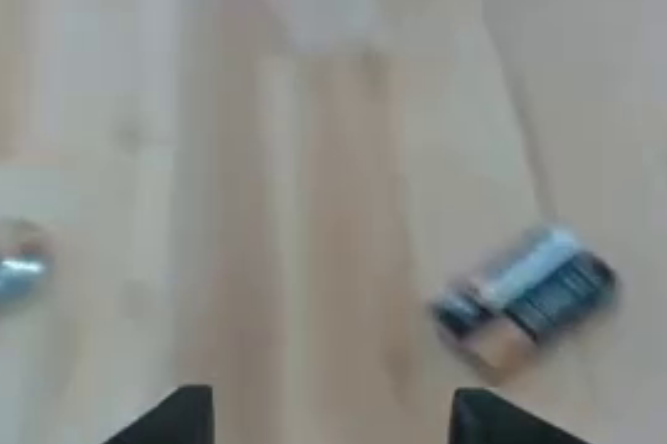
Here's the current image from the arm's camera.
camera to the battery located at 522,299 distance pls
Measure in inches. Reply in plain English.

The depth of the battery located at 522,299 is 9.2in.

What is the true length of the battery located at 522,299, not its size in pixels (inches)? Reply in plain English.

In real life, the battery located at 522,299 is about 1.9in long.

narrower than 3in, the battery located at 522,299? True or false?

true

